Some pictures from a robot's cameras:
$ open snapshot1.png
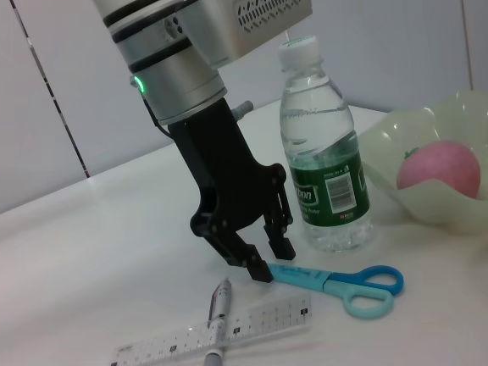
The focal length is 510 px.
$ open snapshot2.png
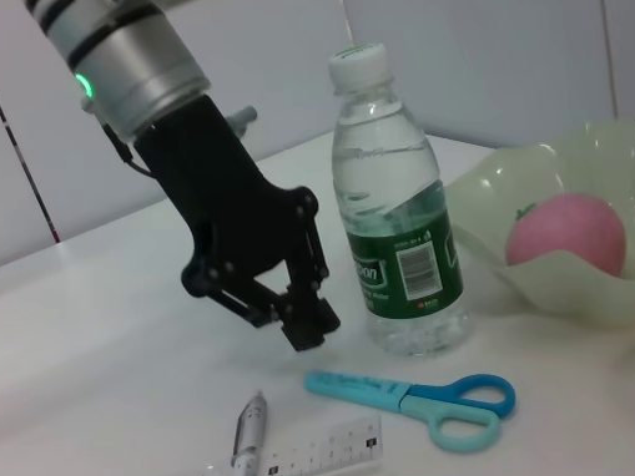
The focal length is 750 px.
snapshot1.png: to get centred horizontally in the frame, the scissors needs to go left.
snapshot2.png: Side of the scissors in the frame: right.
